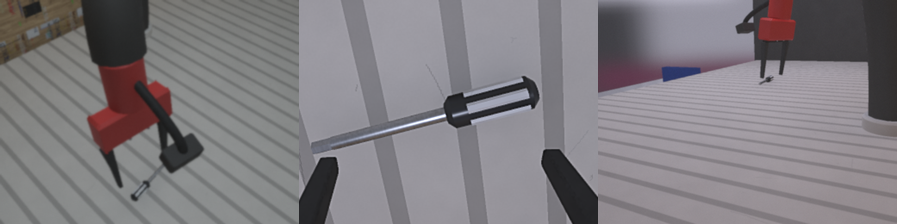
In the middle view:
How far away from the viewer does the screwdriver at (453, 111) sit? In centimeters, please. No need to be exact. 14cm.
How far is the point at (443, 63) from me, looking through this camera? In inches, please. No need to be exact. 6in.
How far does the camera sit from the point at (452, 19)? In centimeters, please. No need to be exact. 14cm.
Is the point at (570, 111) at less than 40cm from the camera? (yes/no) Yes.
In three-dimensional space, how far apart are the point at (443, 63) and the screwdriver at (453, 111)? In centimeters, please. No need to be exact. 2cm.
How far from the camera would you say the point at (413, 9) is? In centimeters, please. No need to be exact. 13cm.
